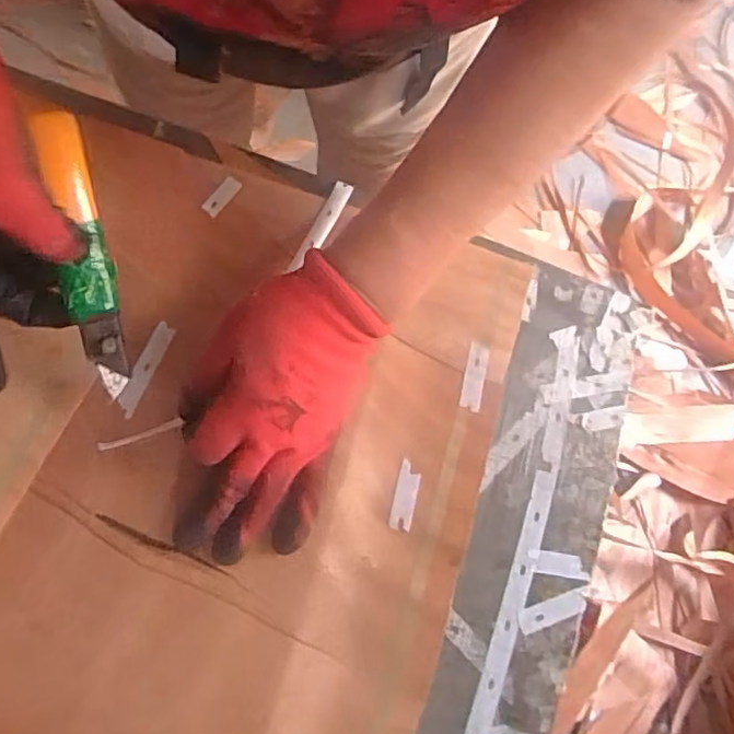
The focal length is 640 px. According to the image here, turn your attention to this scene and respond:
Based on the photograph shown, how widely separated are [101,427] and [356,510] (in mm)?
167

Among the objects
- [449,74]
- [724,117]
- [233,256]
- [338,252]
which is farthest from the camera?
[724,117]

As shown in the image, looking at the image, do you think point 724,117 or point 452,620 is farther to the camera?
point 724,117

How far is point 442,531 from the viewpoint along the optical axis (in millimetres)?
409

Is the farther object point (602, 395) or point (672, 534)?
point (672, 534)

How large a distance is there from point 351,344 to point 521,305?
5.86 inches

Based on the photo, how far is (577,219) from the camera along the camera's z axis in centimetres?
134.1

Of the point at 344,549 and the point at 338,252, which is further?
the point at 344,549

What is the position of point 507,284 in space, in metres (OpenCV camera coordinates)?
(0.095, -0.058, 0.450)

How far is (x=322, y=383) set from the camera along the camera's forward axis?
14.07 inches

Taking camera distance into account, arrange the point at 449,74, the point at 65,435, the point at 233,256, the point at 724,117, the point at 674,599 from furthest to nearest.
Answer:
the point at 724,117 > the point at 674,599 > the point at 449,74 > the point at 233,256 > the point at 65,435

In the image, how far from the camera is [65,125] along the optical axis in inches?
12.91

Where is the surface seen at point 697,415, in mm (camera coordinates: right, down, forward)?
(607, 82, 1280)

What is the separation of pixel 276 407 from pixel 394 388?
0.111 metres

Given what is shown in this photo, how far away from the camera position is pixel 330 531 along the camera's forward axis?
40.1 centimetres

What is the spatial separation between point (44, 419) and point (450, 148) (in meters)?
0.295

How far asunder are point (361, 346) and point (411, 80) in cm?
26.2

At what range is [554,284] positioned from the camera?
1.571 feet

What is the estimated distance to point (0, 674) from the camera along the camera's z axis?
0.362 m

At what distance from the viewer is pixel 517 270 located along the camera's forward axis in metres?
0.465

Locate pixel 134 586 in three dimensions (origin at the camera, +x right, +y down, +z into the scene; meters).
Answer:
(-0.138, 0.129, 0.379)

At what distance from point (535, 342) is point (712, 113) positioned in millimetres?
1241

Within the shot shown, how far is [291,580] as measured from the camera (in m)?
0.393
